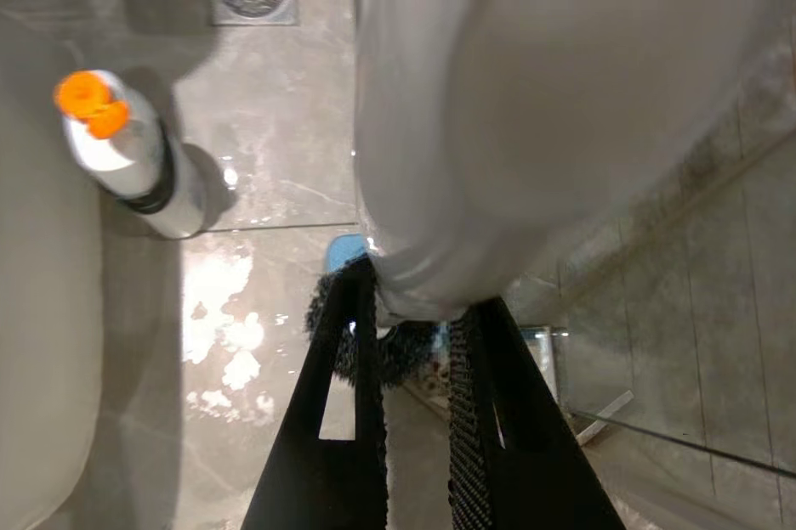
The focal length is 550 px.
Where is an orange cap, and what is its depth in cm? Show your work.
Pixel: (82, 94)
Endpoints: (77, 119), (108, 87)
Size in the image = sqrt((108 - 77)^2 + (119 - 87)^2) = 45 px
Actual size: about 2.9 cm
Distance from the camera = focal length * actual size / size in the image = 550 * 2.9 / 45 = 35.4 cm
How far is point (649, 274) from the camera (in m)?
0.642
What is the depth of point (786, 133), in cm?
68.1
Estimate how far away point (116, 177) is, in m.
0.399
